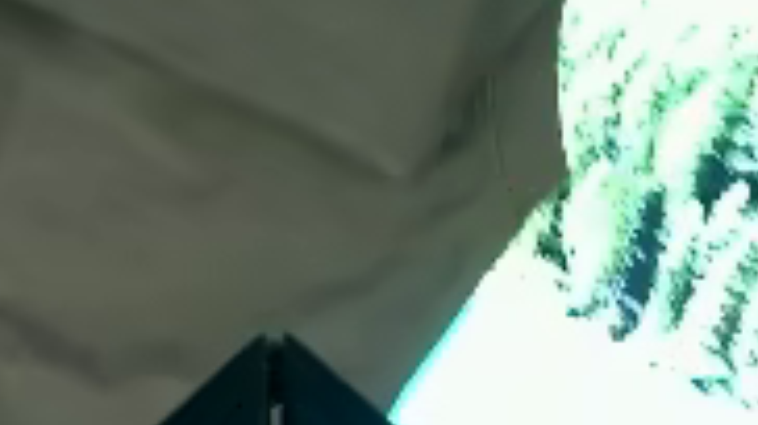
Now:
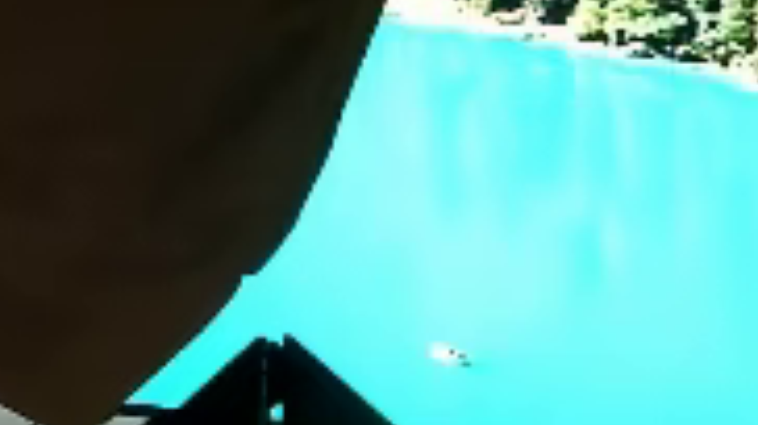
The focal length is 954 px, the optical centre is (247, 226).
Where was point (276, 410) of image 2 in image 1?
on the gripper
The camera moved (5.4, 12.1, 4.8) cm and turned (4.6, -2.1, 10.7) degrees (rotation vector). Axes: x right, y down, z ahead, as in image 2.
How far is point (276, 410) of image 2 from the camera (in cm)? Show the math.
Match in image 1: it moves with the camera, so can't triangulate
Depth ≈ 14.9 cm
